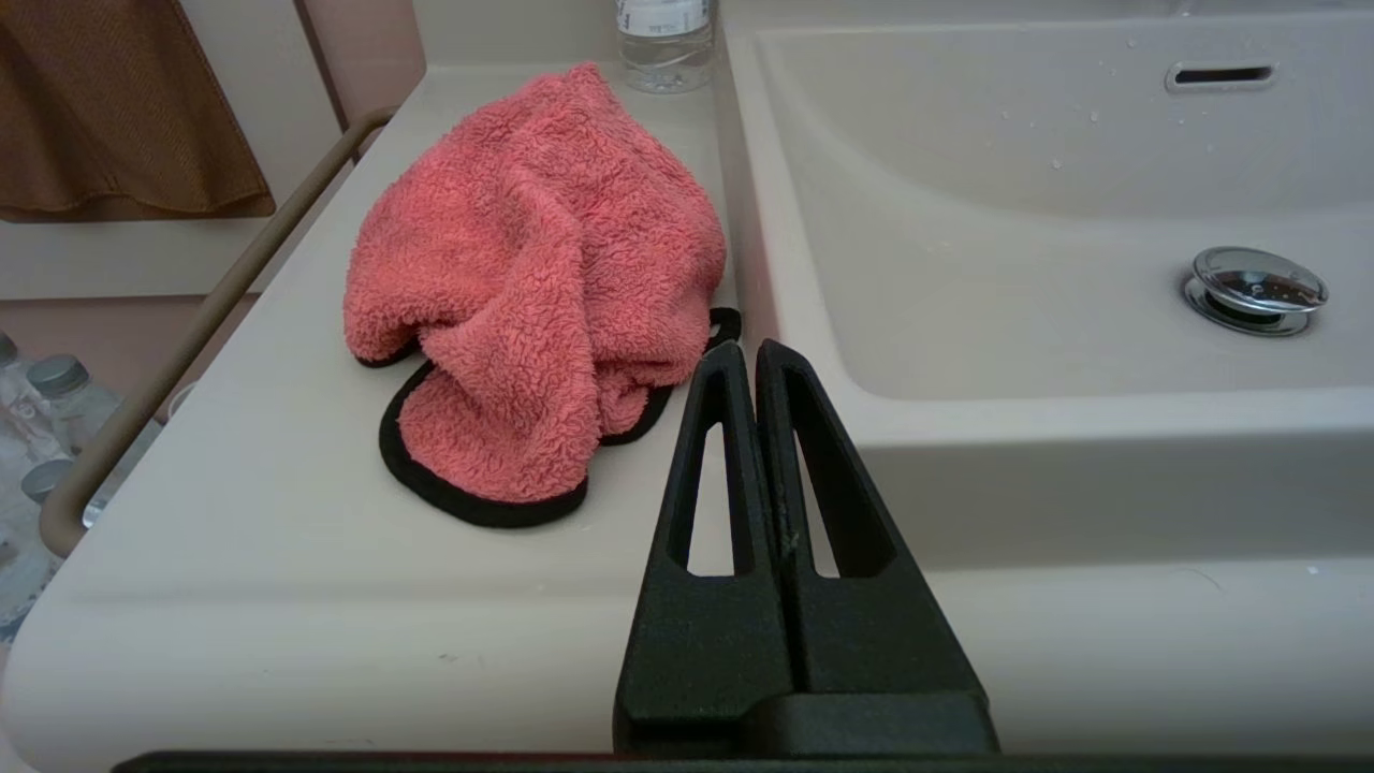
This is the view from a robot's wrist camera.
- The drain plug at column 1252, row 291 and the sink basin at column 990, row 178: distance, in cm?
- 16.4 centimetres
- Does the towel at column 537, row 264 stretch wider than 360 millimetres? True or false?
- false
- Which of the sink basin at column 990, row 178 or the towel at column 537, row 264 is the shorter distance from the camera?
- the towel
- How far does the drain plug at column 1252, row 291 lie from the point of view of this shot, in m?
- 0.396 metres
